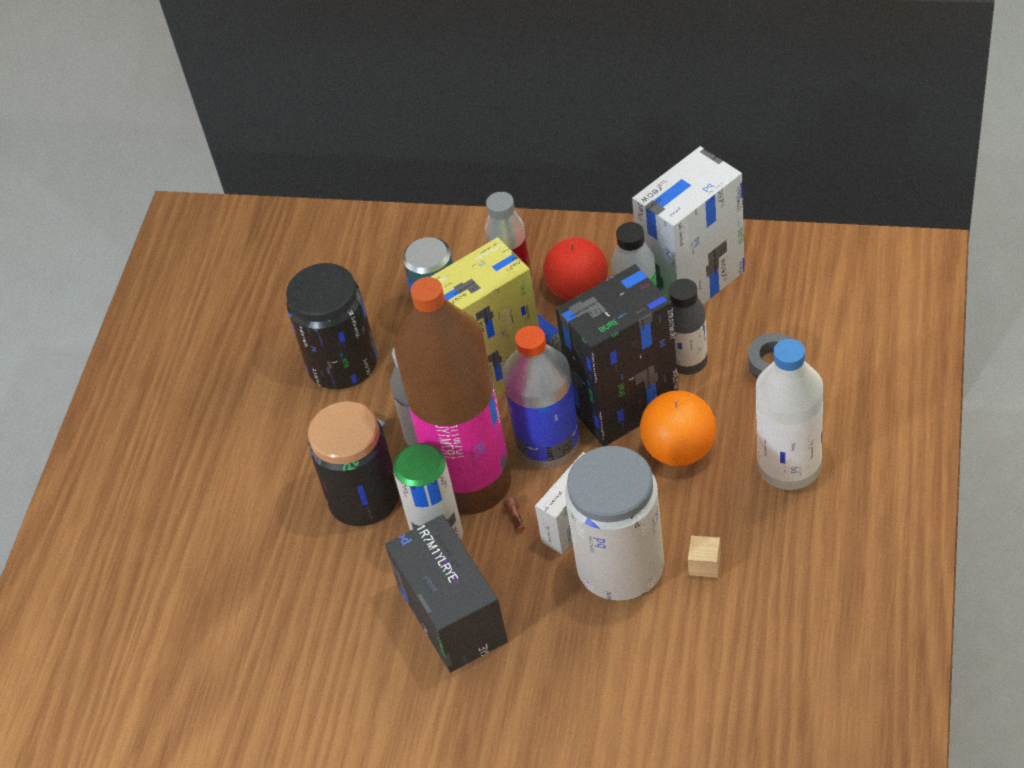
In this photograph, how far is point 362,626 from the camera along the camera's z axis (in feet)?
6.22

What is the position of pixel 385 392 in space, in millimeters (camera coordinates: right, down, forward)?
(-141, 9, 2084)

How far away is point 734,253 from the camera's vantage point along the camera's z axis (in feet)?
6.87

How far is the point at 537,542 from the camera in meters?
1.94

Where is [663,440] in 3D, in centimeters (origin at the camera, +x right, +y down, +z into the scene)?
(15.6, 5.8, 192.7)

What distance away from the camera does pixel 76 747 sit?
184.8cm

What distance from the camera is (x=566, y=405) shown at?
1.93 meters

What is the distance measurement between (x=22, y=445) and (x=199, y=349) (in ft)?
2.78

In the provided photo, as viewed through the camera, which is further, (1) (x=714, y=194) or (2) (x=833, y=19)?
(2) (x=833, y=19)

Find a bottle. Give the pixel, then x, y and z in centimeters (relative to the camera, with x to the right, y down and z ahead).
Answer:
(688, 327), at (18.8, -6.0, 198.7)

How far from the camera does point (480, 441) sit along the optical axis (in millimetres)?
1881

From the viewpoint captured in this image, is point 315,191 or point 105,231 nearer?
point 315,191

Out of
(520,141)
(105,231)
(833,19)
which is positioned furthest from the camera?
(105,231)

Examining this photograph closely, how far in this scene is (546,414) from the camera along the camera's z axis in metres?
1.92

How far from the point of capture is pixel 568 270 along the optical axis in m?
2.08

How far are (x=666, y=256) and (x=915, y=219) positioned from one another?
0.52m

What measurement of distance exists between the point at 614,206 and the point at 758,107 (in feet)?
0.89

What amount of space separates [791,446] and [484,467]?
12.30 inches
